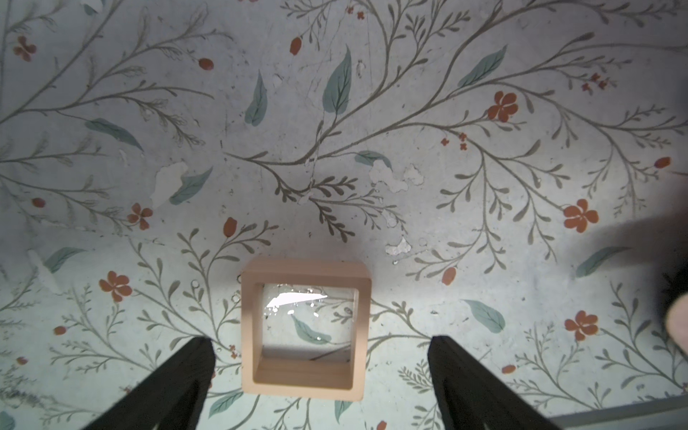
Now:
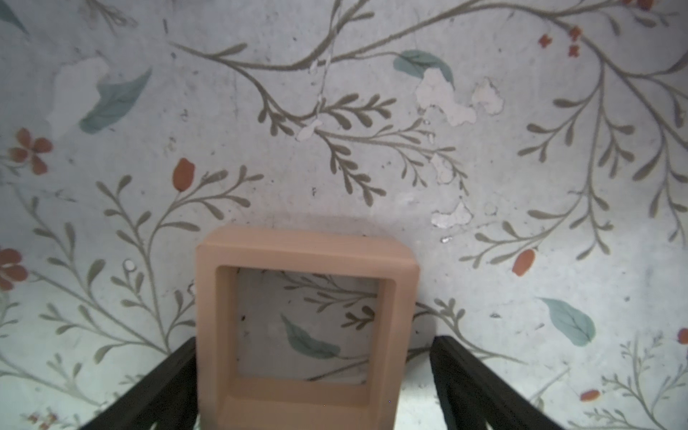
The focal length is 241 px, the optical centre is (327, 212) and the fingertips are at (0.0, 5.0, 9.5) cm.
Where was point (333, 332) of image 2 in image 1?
[325, 326]
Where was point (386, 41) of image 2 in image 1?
[349, 146]
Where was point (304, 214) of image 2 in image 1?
[304, 248]
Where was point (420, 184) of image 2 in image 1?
[376, 228]
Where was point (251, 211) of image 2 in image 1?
[271, 248]
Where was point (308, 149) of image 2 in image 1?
[305, 209]
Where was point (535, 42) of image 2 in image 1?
[439, 142]
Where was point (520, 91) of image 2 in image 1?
[433, 171]
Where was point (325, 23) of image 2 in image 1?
[313, 138]
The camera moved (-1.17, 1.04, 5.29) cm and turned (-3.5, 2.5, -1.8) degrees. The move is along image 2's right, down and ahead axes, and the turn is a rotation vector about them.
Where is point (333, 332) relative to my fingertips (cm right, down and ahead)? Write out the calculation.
Match in image 1: (325, 326)
Lens distortion: small, but non-square pixels can throw off triangulation
Depth: about 9.7 cm
Right of the camera: about 0.2 cm
Down from the camera: about 4.5 cm
From the fingertips = (right, down, depth) - fingertips = (0.2, 4.5, 9.7) - (0.0, 5.0, 9.5) = (0.2, -0.5, 0.2) cm
Would the fingertips close on that exact spot? yes
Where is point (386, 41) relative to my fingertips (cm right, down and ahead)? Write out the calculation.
Match in image 1: (349, 146)
Lens distortion: small
Corrected for the turn = (349, 146) rotated by (3.5, -2.5, 1.8) degrees = (341, 131)
Parallax in y = 131 - 41 = 90 px
Pixels from centre = 131 - 212 = -81 px
Depth = (focal length * move down - pixels from centre * move ahead) / parallax = (241 * 1.04 - (-81) * 5.29) / 90 = (250.64 - (-428.49)) / 90 = 679.13 / 90 = 7.5 cm
Right of the camera: about 1.9 cm
Down from the camera: about -5.1 cm
From the fingertips = (right, down, depth) - fingertips = (1.9, -5.1, 7.5) - (0.0, 5.0, 9.5) = (1.9, -10.1, -2.0) cm
Would the fingertips close on that exact spot? no
